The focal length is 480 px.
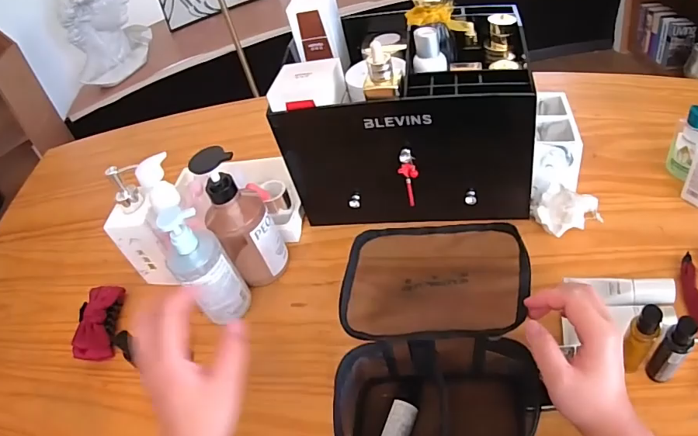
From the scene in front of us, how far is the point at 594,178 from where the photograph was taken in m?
0.623

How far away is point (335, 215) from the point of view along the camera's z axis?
2.104 ft

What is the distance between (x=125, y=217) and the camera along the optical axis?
0.590 meters

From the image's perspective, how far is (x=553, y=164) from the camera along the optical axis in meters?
0.561

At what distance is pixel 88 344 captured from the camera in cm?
57.7

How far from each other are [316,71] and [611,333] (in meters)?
0.417

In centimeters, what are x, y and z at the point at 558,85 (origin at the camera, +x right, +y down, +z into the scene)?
(38.9, -26.1, 82.1)

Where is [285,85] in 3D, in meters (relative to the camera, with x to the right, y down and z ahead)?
(-0.075, -0.155, 0.540)

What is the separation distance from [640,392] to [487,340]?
7.47 inches

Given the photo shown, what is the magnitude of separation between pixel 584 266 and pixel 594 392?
24.7 cm

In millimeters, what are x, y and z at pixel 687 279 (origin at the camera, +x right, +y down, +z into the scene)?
(401, 62, 461)

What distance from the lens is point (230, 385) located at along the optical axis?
0.357m

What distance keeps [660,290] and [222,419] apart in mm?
470

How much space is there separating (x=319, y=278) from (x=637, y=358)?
40.3cm

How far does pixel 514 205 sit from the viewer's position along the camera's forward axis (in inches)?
22.79

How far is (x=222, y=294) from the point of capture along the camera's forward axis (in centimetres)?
54.9

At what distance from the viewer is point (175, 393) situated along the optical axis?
344mm
